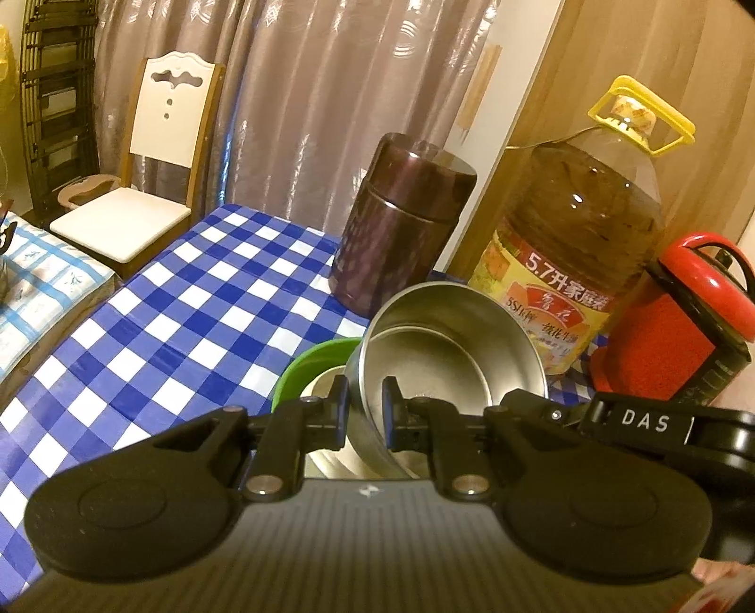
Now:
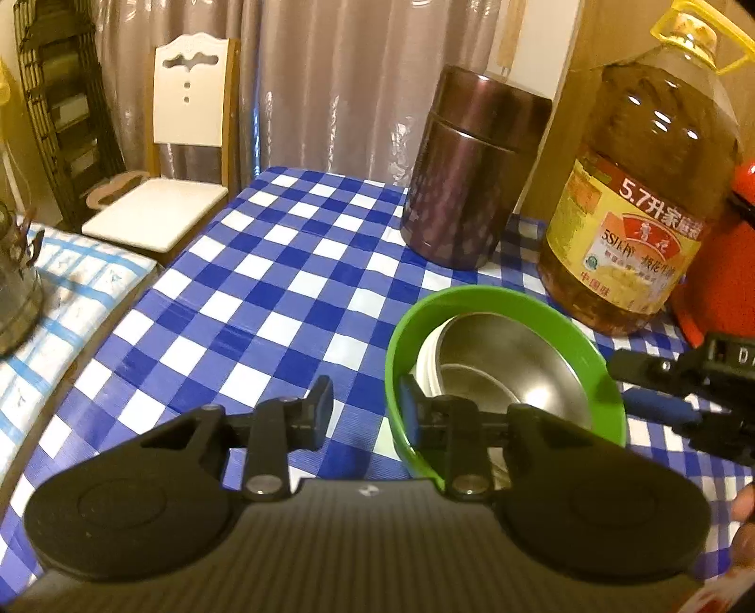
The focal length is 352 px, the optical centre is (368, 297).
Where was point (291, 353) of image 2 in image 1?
[214, 376]
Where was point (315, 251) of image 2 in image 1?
[249, 290]
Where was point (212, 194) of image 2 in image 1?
[175, 212]
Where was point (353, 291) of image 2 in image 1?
[275, 329]
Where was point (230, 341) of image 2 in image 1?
[166, 358]
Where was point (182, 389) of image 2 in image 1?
[122, 392]
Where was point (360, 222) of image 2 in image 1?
[294, 267]
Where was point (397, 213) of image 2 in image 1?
[329, 263]
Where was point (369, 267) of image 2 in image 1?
[293, 309]
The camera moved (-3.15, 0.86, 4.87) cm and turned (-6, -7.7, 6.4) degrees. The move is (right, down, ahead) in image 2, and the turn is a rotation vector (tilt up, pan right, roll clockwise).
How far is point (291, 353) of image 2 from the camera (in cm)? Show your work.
In image 1: (214, 376)
Lens distortion: too large to triangulate
Estimated depth ~ 25.4 cm
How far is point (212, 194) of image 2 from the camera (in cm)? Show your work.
In image 1: (175, 212)
Lens distortion: too large to triangulate
Estimated depth ~ 106.2 cm
